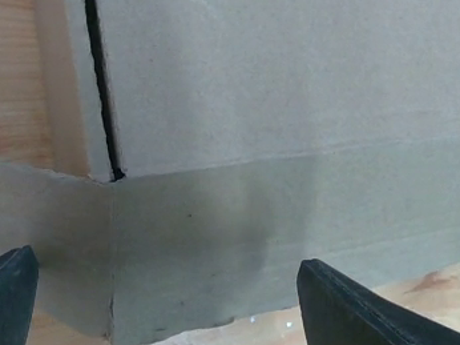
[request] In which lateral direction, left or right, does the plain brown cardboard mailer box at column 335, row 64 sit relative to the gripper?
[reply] Easy: right.
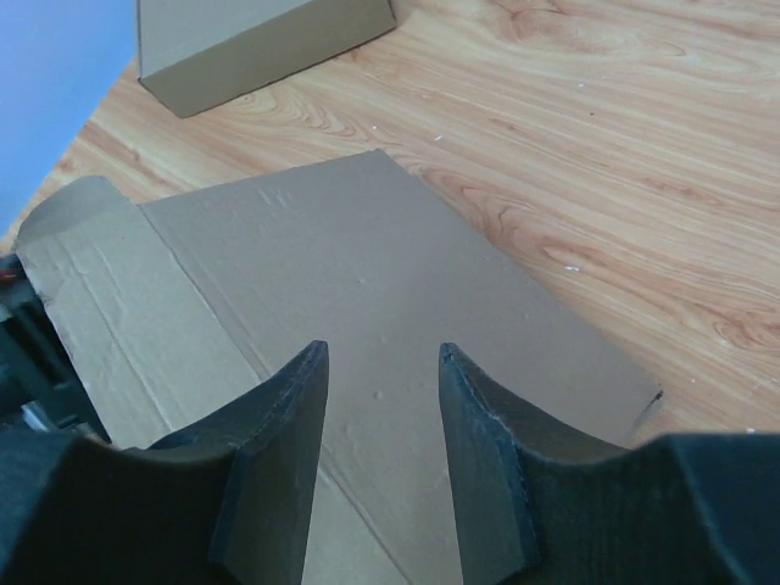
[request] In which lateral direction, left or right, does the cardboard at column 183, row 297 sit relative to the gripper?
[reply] Easy: left.
